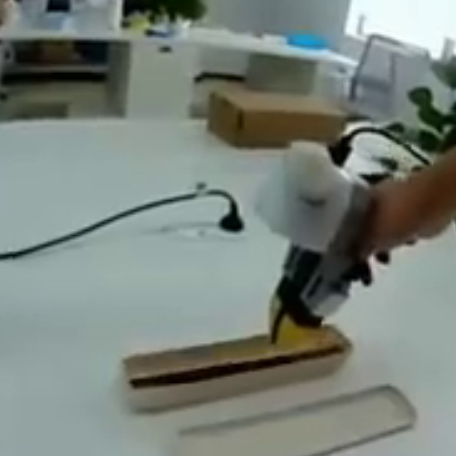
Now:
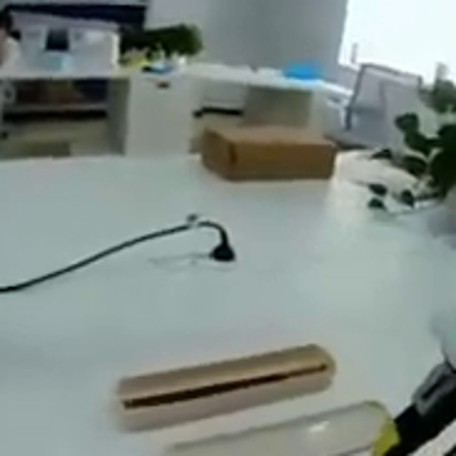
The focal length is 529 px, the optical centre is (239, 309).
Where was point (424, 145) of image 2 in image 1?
[438, 121]
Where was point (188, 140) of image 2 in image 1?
[188, 105]
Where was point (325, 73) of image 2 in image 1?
[331, 43]
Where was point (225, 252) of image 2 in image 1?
[234, 222]
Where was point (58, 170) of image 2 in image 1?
[58, 132]
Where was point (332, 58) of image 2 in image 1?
[339, 28]
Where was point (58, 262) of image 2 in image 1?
[60, 229]
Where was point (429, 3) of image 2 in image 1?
out of view
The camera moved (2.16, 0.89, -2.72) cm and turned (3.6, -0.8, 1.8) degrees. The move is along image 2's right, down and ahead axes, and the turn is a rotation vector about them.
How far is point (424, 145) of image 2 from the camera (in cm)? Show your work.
Match in image 1: (438, 121)
Lens distortion: too large to triangulate
Depth: about 106.3 cm
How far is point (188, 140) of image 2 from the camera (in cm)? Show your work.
Match in image 1: (188, 105)
Lens distortion: too large to triangulate
Depth: about 307.2 cm
